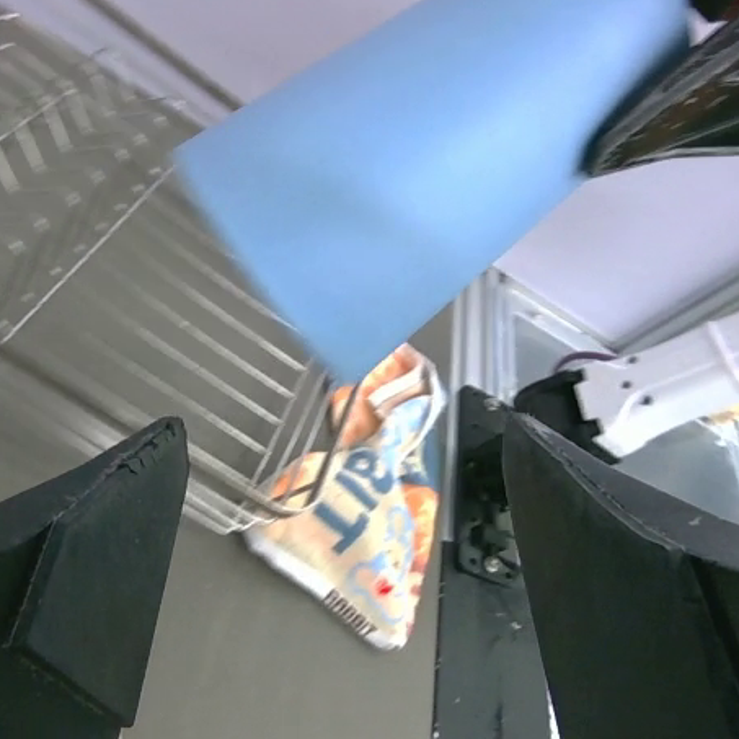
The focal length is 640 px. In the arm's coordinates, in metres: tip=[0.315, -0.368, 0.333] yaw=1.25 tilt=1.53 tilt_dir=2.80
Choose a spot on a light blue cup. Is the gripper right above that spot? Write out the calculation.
Light blue cup: pixel (371, 185)
Where the gripper would land: (81, 668)
Gap right in the image ≈ -0.010 m (measured in the arm's xy plane; from this camera angle, the point appears right of the landing spot)
Gap up in the image ≈ 0.047 m
Image right, in the arm's axes = (cos(yaw), sin(yaw)) = (cos(1.25), sin(1.25)) = (0.315, 0.949)
Image up, in the arm's axes = (-sin(yaw), cos(yaw)) = (-0.949, 0.315)
Move = gap right × image right + gap up × image up = -0.010 × (0.315, 0.949) + 0.047 × (-0.949, 0.315) = (-0.048, 0.005) m
Goal = tip + move = (0.315, -0.368) + (-0.048, 0.005) = (0.267, -0.363) m
Length of the move = √((-0.048)² + 0.005²) = 0.048 m
Lined up (within 0.02 m)? 0.048 ≥ 0.02, so no
